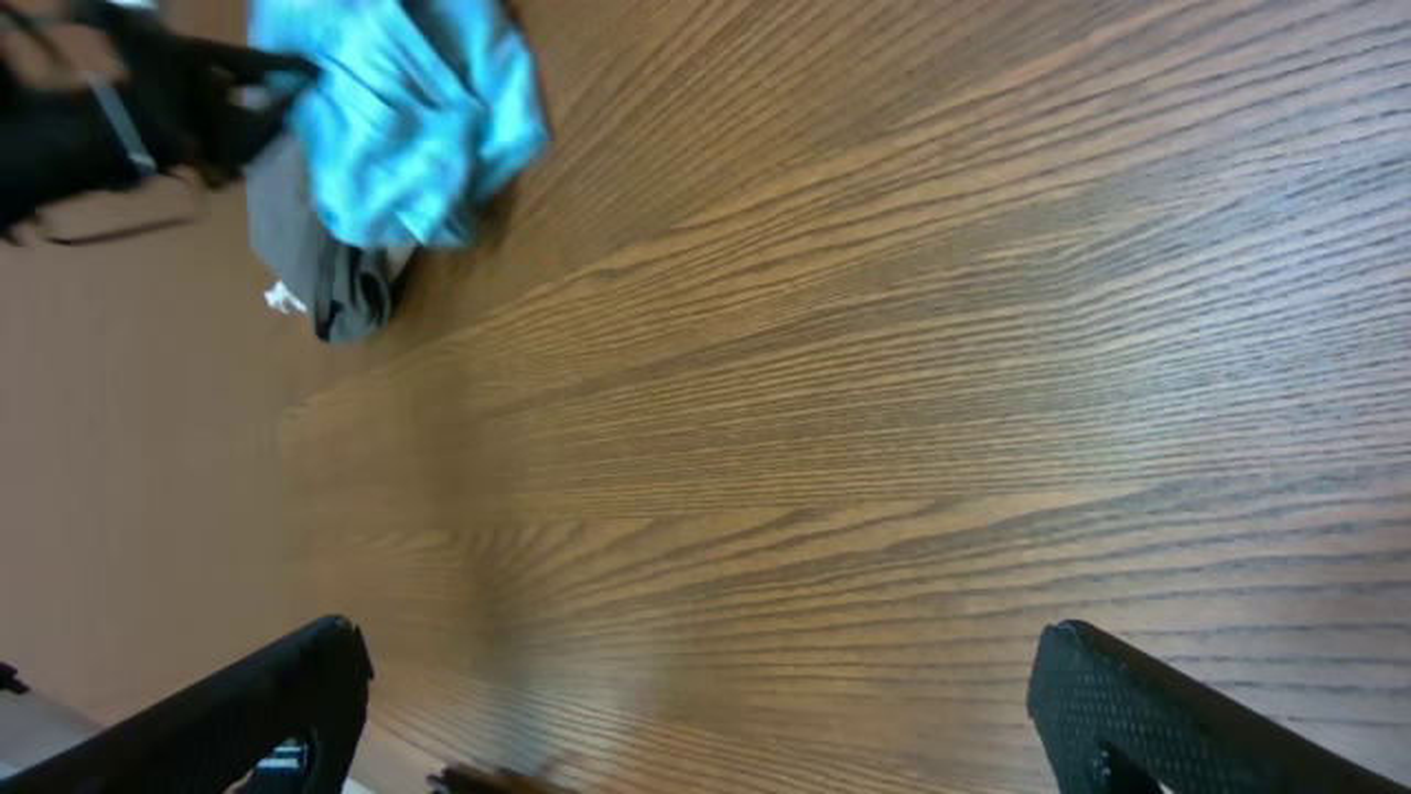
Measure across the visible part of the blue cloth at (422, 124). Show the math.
Actual size: about 16.6 cm
Edge pixels: (292, 124), (545, 124)
Size in pixels = 545 - 292 = 253 px
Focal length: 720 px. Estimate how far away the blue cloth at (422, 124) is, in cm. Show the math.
Distance from the camera = focal length * actual size / size in pixels = 720 * 16.6 / 253 = 47.2 cm
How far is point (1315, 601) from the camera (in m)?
0.22
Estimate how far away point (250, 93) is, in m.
0.45
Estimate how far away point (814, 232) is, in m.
0.34
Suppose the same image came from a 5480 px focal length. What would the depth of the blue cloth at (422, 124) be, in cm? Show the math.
Distance from the camera = focal length * actual size / size in pixels = 5480 * 16.6 / 253 = 359.6 cm
